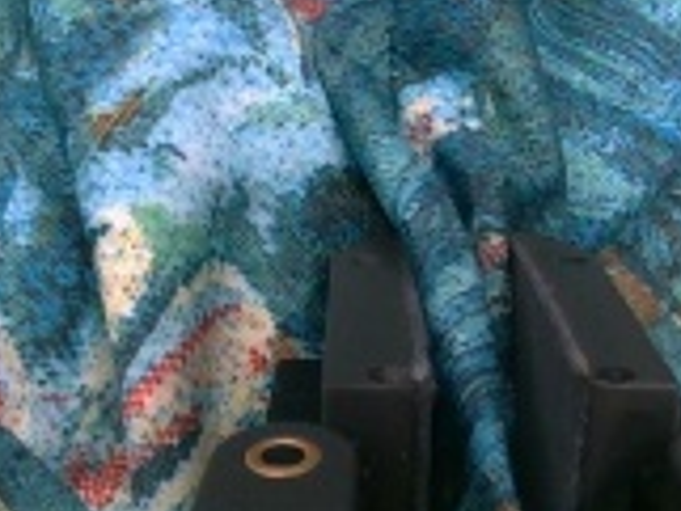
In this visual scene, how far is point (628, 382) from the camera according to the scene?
72 mm

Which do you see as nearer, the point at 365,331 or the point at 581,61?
the point at 365,331

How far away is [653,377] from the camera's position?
0.072m

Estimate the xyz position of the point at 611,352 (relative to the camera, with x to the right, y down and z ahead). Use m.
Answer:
(0.023, 0.008, 0.076)

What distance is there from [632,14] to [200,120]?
0.058 metres

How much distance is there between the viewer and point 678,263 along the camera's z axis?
0.320ft

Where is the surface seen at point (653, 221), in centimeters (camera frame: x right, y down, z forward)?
(3.5, -0.4, 10.0)

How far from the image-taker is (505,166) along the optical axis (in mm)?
95

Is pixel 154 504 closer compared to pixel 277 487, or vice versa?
pixel 277 487

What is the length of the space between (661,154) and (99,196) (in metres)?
0.061

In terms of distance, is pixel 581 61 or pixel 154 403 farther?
pixel 581 61

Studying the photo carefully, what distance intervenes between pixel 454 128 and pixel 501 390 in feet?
0.090

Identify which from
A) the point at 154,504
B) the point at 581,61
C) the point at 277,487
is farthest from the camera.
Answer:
the point at 581,61

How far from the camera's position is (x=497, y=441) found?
8.4cm

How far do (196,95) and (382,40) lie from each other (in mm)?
23

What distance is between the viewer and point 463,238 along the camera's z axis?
3.67 inches

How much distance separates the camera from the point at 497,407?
3.40 inches

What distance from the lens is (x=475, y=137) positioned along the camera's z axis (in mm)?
95

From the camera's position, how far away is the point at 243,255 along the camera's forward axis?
0.092 m

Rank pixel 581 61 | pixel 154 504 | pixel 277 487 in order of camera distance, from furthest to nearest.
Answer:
pixel 581 61, pixel 154 504, pixel 277 487

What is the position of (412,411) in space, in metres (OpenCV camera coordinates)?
(0.006, 0.013, 0.075)

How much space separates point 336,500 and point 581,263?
1.45 inches

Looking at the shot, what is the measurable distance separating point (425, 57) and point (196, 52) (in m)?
0.024
